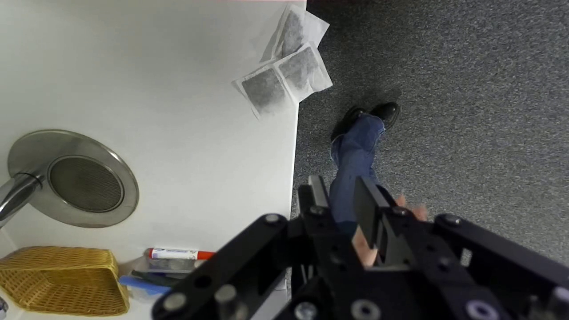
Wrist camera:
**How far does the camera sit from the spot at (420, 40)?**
61.6 inches.

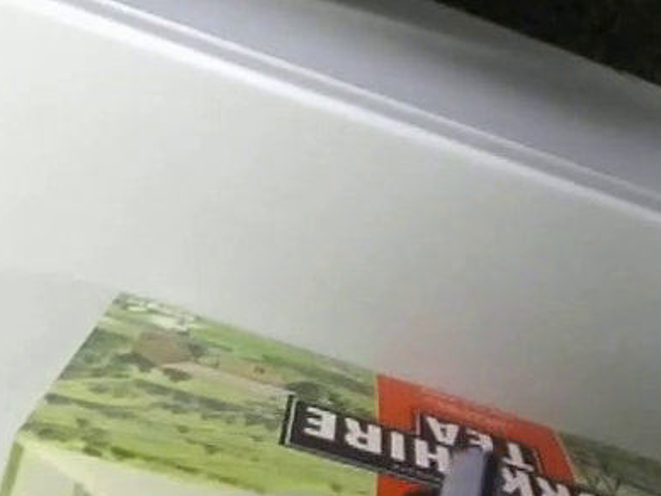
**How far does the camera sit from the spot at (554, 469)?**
15.8 inches.

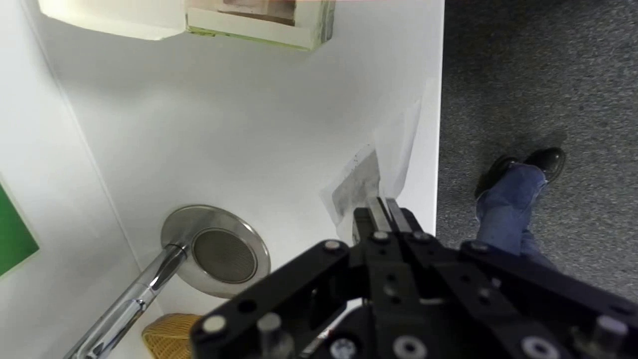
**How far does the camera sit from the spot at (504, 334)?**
3.1 inches.

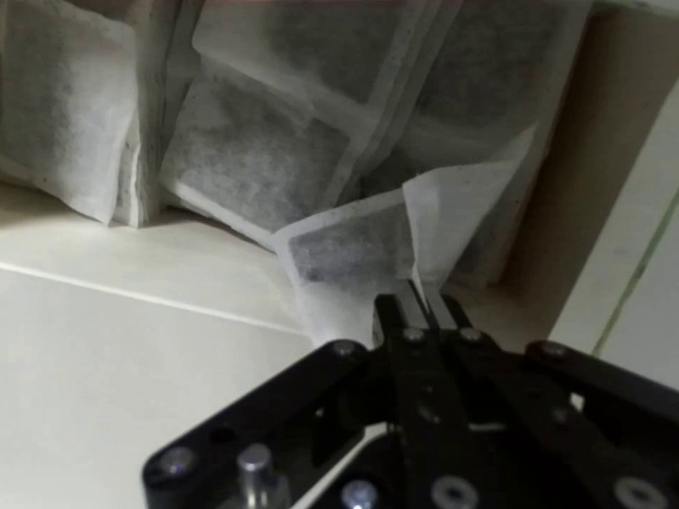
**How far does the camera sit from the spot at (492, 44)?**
8.2 inches.

